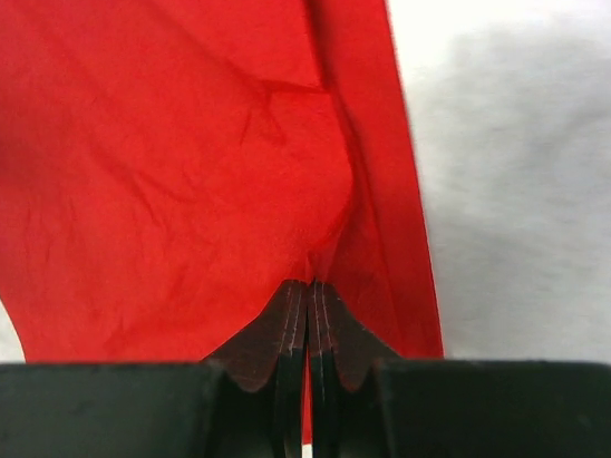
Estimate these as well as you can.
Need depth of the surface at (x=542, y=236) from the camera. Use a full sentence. The camera sees the surface at (x=542, y=236) at a depth of 14.4 cm.
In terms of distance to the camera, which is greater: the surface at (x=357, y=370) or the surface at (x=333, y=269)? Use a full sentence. Of the surface at (x=357, y=370) and the surface at (x=333, y=269), the one farther from the camera is the surface at (x=333, y=269).
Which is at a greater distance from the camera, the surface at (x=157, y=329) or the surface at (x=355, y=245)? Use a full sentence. Of the surface at (x=157, y=329) and the surface at (x=355, y=245), the one farther from the camera is the surface at (x=157, y=329).
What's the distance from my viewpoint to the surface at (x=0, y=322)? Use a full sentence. The surface at (x=0, y=322) lies at roughly 23.8 cm from the camera.
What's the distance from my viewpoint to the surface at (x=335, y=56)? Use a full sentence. The surface at (x=335, y=56) lies at roughly 14.3 cm from the camera.
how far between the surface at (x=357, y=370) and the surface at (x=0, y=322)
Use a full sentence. The Euclidean distance from the surface at (x=357, y=370) to the surface at (x=0, y=322) measures 24.2 cm.
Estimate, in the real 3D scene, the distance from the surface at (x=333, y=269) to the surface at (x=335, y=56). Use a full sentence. A straight line from the surface at (x=333, y=269) to the surface at (x=335, y=56) would be 7.4 cm long.
